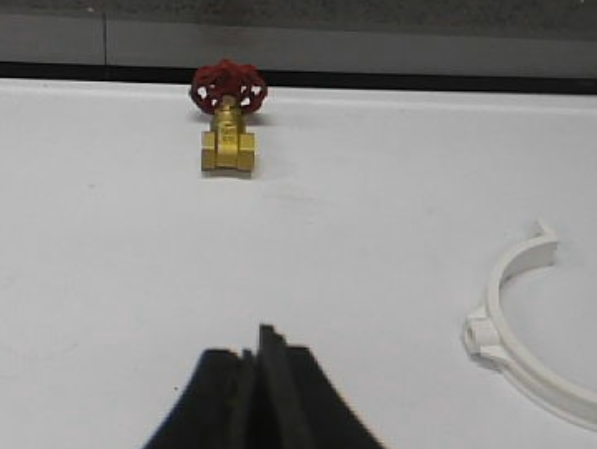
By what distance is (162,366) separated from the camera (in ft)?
1.34

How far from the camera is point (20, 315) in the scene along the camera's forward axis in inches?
16.60

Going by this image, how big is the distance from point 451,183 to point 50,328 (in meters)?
0.27

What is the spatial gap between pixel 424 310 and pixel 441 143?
15.7cm

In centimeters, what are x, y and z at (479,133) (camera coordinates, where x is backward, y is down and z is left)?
(-58.4, -6.4, -12.7)

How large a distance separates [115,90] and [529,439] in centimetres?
36.1

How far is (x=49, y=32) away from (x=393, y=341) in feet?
1.06

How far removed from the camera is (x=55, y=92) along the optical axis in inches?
22.46

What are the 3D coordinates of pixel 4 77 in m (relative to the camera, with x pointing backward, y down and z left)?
(-0.580, -0.107, 0.213)

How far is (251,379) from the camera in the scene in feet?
0.38

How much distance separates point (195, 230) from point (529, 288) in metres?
0.20

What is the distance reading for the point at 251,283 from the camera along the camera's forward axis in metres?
0.46

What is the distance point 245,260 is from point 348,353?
0.08 metres

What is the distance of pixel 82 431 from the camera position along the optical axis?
376 mm

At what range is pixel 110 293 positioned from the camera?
43.9 centimetres

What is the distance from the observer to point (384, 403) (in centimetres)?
40.7

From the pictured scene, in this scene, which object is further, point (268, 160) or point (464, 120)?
point (464, 120)

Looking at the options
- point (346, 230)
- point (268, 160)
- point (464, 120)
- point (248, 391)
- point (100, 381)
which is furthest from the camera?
point (464, 120)

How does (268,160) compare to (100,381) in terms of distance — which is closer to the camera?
(100,381)

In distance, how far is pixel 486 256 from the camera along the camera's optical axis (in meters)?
0.49

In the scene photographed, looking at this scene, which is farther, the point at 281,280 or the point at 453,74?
the point at 453,74

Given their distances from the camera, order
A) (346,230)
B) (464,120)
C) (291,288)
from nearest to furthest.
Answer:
(291,288) < (346,230) < (464,120)

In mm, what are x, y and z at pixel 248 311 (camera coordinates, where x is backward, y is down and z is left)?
(-441, 47, 27)
